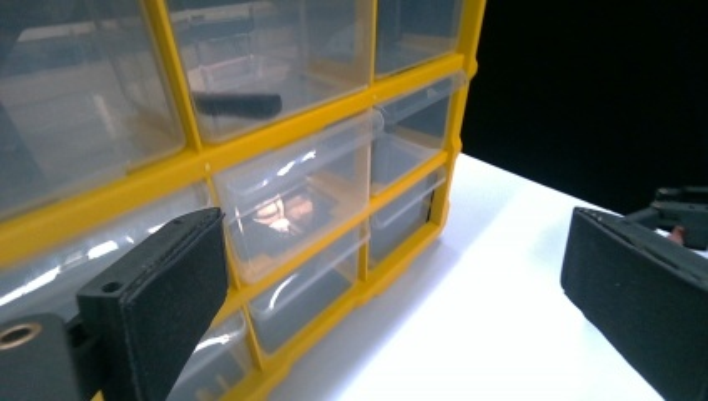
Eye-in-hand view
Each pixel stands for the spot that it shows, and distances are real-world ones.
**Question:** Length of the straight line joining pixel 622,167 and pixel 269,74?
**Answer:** 113.5 cm

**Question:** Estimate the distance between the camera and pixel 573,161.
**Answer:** 109.3 cm

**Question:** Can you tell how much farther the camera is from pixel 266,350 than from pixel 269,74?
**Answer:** 9.9 cm

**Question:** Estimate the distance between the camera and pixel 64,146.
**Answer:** 12.9 cm

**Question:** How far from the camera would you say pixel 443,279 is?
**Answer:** 38.6 cm

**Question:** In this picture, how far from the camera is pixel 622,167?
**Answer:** 99.8 cm

